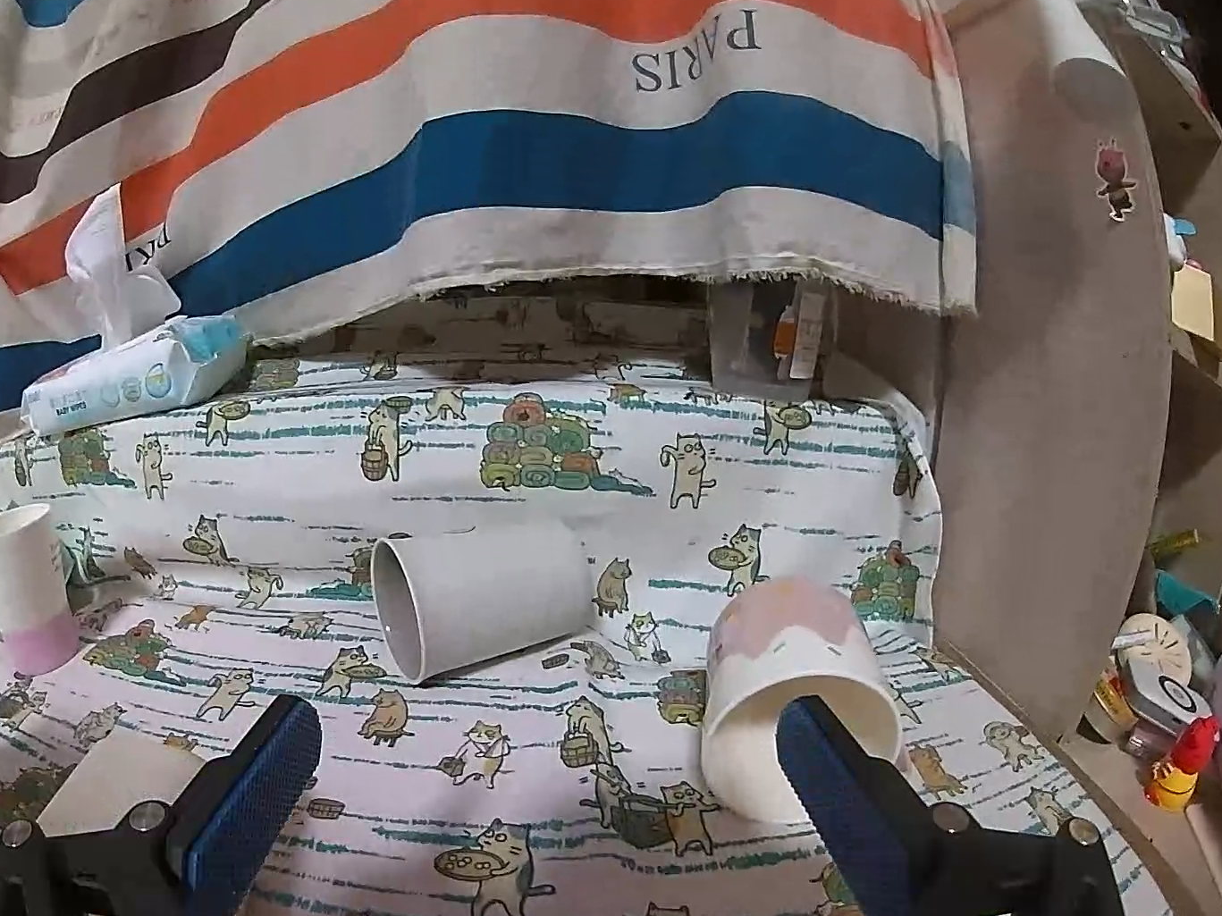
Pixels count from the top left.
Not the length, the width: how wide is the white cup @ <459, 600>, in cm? approx. 7.0 cm
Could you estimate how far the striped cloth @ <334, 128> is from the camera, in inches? approx. 11.4 in
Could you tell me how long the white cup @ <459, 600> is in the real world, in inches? approx. 5.2 in
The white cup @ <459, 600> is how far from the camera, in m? approx. 0.271 m
